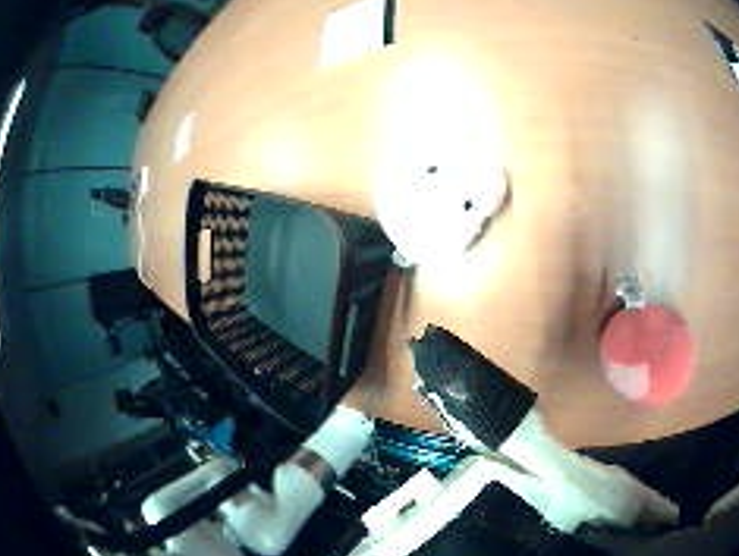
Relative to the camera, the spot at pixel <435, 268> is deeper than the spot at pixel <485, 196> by 10.6 cm.
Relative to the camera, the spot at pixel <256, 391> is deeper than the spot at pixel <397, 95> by 6.5 cm.
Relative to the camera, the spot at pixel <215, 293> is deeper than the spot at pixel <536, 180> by 25.4 cm.
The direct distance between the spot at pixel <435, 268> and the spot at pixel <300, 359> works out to 30.3 cm.
